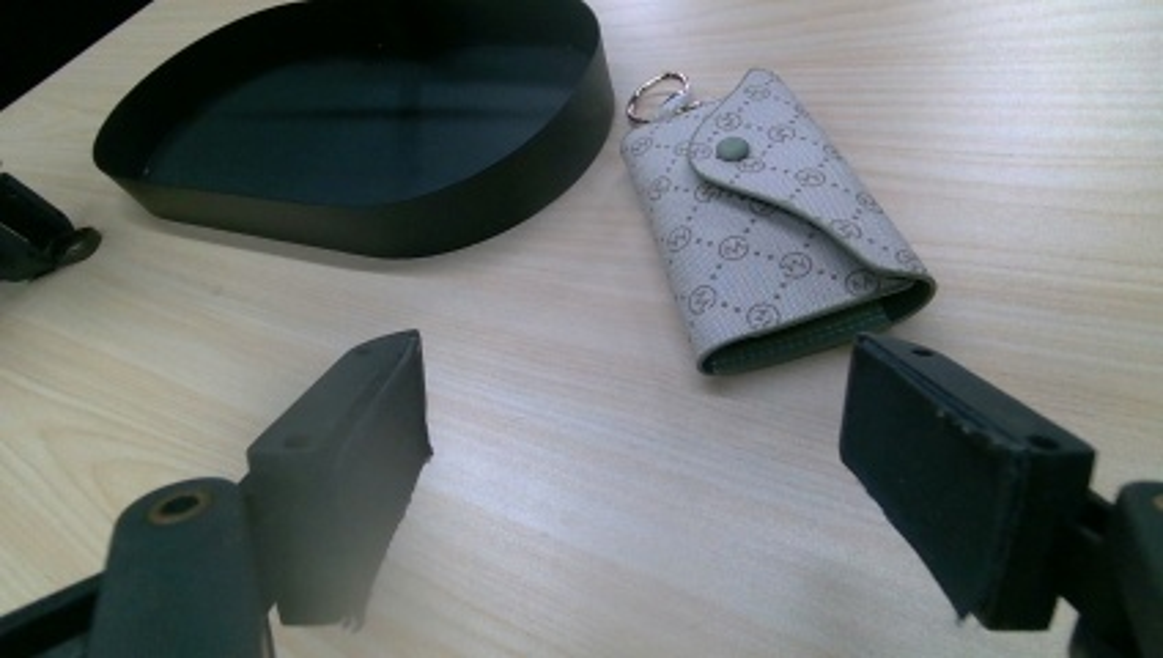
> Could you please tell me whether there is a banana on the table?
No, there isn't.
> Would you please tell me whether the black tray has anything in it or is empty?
The black tray is empty.
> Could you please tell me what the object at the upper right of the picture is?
It is a small patterned pouch with a snap button and a metal ring.
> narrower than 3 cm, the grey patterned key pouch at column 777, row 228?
No.
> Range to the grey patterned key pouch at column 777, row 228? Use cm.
17.1 cm.
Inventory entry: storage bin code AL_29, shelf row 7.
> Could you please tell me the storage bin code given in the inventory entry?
The storage bin code is AL_29.
